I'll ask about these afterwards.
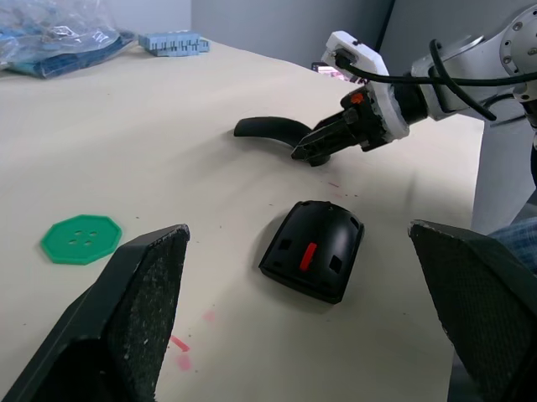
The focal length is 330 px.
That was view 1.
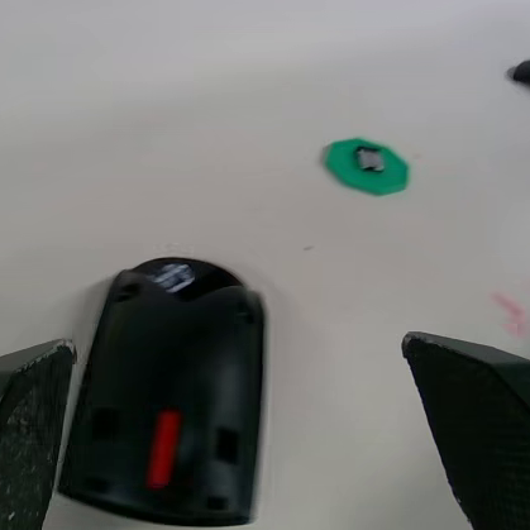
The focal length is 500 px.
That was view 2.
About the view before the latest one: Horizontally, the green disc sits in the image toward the left.
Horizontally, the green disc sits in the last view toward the right.
